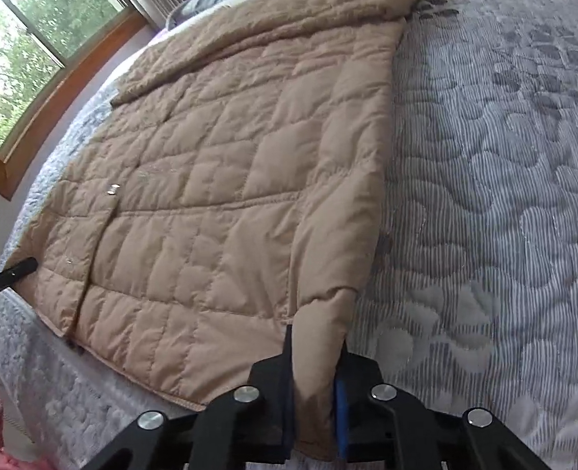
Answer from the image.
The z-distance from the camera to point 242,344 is 12.7 centimeters.
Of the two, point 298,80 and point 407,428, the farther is point 298,80.
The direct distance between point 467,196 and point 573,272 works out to 6.4 centimeters.
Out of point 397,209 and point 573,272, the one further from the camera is point 397,209.
